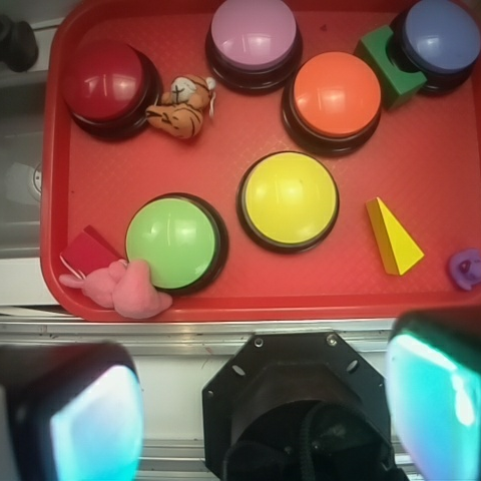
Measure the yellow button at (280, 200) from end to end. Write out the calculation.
True span ~ 7.6 cm
Opposite edges: (242, 198), (338, 203)
Span in the image = sqrt((338 - 242)**2 + (203 - 198)**2) = 96 px
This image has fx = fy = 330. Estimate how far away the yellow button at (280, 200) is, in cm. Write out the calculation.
Depth = focal length * true span / span in the image = 330 * 7.6 / 96 = 26.1 cm
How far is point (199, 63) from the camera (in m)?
0.290
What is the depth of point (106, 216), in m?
0.285
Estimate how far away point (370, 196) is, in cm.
29.0
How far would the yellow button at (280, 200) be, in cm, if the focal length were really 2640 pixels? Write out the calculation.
Depth = focal length * true span / span in the image = 2640 * 7.6 / 96 = 209.0 cm
